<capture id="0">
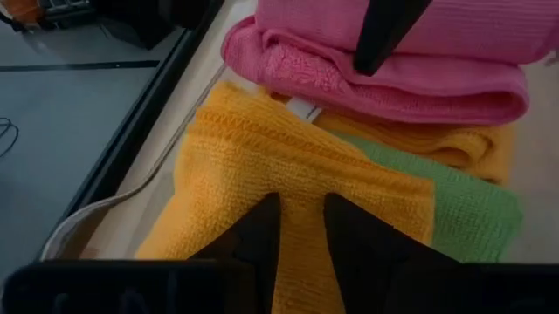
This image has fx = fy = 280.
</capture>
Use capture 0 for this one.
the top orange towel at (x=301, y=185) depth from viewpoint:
10.7cm
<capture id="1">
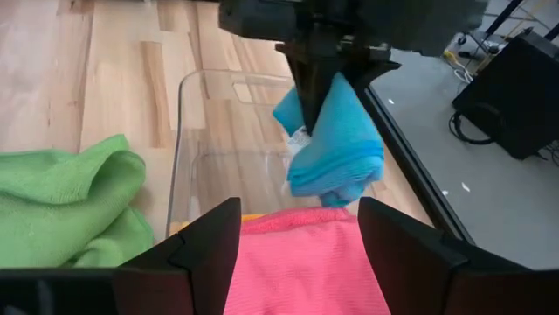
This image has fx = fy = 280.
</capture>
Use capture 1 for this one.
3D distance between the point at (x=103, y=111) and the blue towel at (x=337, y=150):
29.1cm
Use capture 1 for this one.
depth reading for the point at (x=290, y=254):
17.5cm
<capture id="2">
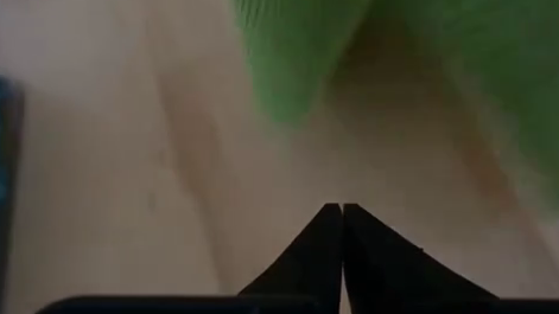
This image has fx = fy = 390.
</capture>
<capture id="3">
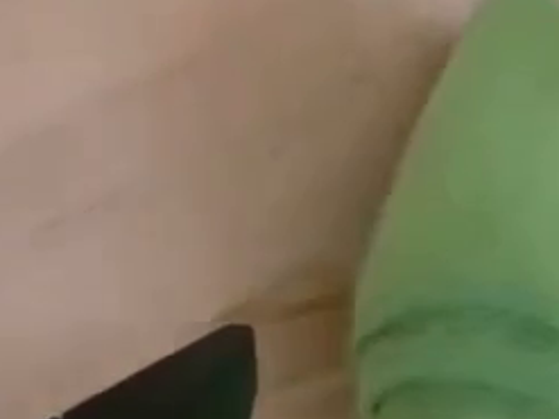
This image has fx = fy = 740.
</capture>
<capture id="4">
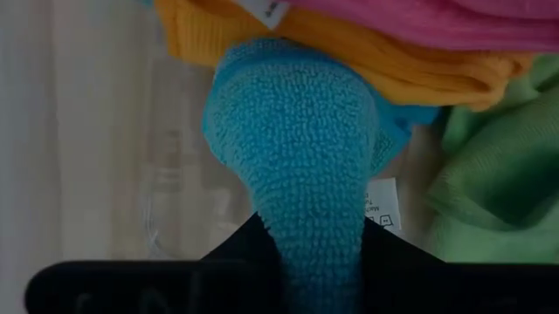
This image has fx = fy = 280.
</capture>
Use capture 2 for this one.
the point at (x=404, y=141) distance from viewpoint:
17.5cm
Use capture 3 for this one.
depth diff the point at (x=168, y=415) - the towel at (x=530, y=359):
-4.8cm
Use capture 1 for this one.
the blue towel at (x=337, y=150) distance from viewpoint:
18.6cm
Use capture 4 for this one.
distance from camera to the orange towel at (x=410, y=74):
9.6cm
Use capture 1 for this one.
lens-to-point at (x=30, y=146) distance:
28.6cm
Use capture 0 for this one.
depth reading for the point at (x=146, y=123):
28.0cm
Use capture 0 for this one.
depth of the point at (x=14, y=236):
136.3cm
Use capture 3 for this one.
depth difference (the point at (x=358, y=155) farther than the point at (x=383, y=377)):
3.4cm
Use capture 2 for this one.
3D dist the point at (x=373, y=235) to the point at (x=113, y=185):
16.0cm
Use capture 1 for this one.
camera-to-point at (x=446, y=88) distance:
225.0cm
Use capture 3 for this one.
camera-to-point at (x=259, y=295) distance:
15.3cm
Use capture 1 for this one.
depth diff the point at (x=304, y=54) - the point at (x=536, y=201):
-151.2cm
